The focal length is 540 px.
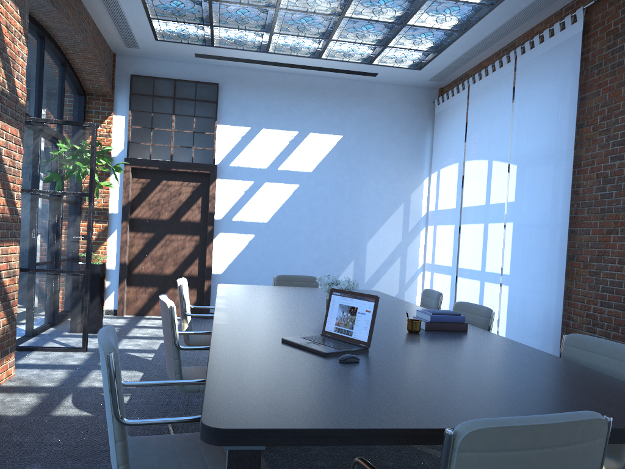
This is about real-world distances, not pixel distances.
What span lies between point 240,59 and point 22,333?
5.60m

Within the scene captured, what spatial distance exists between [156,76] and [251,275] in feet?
11.3

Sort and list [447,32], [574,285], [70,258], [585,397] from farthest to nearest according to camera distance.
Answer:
1. [447,32]
2. [70,258]
3. [574,285]
4. [585,397]

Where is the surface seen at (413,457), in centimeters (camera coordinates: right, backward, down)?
(64, -345, 129)

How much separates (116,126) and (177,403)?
5.48m

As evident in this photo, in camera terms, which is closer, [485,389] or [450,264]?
[485,389]

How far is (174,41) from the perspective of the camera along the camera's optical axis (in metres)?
7.58

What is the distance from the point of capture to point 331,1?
6038mm

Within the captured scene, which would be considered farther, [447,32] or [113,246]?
[113,246]

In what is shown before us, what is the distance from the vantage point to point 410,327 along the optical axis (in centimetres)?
334

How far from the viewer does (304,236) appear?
29.0 ft

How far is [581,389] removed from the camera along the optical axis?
2179 millimetres

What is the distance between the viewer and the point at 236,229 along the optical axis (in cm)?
865

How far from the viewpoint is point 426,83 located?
883 centimetres

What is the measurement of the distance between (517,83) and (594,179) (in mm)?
1877

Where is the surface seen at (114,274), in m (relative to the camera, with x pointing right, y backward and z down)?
(-3.07, -8.38, 0.28)

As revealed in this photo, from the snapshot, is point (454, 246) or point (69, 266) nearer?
point (69, 266)

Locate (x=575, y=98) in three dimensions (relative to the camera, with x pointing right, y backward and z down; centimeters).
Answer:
(261, -536, -156)

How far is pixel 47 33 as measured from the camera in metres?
6.35

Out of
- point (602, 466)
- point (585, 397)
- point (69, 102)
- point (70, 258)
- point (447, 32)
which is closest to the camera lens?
point (602, 466)

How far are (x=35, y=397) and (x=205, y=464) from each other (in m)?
2.63

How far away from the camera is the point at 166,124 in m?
8.37

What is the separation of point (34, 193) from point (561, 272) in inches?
217
